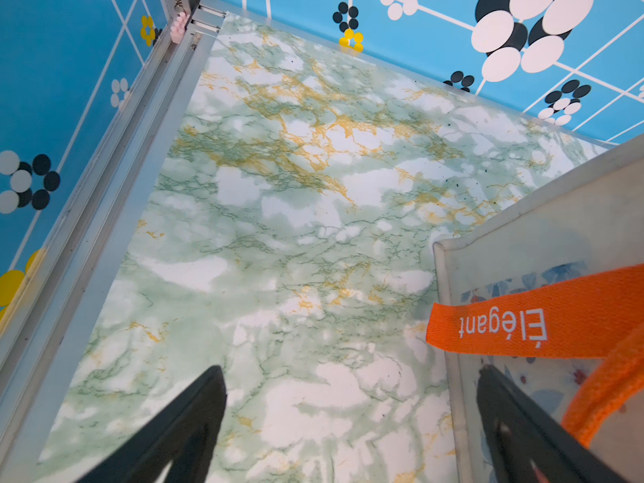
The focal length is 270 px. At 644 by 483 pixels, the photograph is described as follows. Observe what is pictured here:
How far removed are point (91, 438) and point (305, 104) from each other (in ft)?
1.12

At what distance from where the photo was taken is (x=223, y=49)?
33.3 cm

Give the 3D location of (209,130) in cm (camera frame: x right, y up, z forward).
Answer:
(-11.9, 11.3, 29.6)

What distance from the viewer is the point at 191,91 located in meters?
0.31

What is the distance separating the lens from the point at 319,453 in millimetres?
228

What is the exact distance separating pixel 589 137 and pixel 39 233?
32.01 inches

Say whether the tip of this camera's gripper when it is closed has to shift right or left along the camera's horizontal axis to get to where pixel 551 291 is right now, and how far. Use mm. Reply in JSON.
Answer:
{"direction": "right", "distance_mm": 132}

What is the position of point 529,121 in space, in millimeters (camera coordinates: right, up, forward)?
(365, 196, 435)

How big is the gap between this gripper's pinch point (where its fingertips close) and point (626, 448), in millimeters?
153

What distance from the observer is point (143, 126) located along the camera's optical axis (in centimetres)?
30.5

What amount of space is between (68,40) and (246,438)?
0.34 meters

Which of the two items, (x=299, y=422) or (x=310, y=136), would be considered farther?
(x=310, y=136)

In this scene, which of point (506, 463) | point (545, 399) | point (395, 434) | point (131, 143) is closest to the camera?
point (506, 463)

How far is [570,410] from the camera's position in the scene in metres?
0.13

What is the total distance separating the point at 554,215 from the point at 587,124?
0.50 m

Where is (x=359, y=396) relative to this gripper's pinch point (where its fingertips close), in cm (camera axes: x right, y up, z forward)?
(2.7, -8.4, 14.9)

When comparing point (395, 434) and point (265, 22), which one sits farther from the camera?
point (265, 22)

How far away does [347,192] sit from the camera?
30.6 cm

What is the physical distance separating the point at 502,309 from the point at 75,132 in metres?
0.40

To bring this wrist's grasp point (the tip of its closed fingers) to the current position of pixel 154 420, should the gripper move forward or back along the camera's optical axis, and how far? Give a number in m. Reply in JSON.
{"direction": "back", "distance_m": 0.023}

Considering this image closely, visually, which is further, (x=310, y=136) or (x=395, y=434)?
(x=310, y=136)

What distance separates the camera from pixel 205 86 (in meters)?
0.31

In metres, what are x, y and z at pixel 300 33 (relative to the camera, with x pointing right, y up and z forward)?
(-0.029, 0.281, 0.379)

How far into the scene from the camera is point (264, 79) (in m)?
0.33

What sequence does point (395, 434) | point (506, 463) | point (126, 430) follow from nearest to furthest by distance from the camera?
point (506, 463) < point (126, 430) < point (395, 434)

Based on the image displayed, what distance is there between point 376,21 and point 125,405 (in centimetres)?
48.7

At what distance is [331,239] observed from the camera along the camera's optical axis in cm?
28.6
